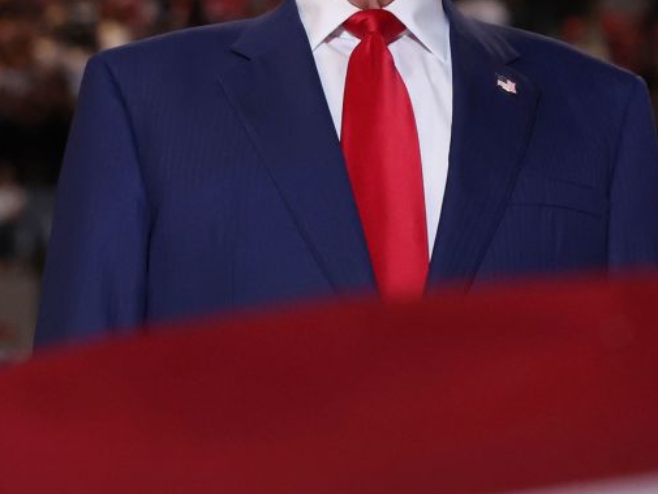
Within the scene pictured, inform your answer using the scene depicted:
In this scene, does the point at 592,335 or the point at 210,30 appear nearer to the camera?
the point at 592,335

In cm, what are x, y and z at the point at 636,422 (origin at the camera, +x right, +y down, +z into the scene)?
(15, 8, 112)

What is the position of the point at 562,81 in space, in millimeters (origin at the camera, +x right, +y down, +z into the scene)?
(233, -166, 2362)

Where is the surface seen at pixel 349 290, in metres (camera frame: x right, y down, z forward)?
(0.02, 0.04, 2.12)

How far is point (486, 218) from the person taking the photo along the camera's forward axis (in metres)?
2.19

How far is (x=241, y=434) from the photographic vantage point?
1.17 meters

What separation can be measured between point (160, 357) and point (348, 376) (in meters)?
0.10

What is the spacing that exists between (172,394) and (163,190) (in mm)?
1057

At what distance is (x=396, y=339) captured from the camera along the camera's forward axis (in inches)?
45.2

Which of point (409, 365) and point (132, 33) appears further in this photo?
point (132, 33)

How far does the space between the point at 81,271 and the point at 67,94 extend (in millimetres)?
12153

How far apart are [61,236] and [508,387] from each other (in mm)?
1130

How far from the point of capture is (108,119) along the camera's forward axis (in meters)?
2.26

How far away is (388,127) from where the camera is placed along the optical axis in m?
2.24

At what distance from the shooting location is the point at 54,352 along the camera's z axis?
122 cm

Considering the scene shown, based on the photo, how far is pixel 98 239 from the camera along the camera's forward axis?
219 centimetres

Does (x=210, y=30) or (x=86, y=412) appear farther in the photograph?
(x=210, y=30)

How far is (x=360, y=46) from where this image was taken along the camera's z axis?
7.48 ft

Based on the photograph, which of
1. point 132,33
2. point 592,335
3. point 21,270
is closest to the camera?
point 592,335

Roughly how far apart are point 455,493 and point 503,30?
4.29 ft

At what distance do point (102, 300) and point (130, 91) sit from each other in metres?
0.22

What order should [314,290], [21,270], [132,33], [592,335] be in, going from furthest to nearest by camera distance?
1. [132,33]
2. [21,270]
3. [314,290]
4. [592,335]

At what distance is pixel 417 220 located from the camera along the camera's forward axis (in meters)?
2.20
